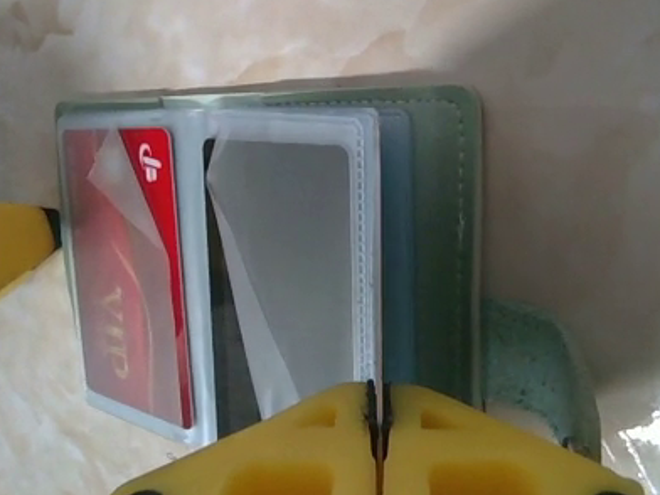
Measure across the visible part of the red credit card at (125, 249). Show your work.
Actual span: about 8.5 cm
Edges: (116, 129), (138, 410)
Span in pixels = sqrt((138 - 116)^2 + (410 - 129)^2) = 282 px
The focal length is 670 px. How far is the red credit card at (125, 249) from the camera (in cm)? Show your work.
Distance = focal length * actual span / span in pixels = 670 * 8.5 / 282 = 20.2 cm
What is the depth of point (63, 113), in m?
0.23
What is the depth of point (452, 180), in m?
0.13
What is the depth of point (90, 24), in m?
0.21
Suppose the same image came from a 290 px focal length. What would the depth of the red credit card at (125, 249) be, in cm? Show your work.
Distance = focal length * actual span / span in pixels = 290 * 8.5 / 282 = 8.7 cm
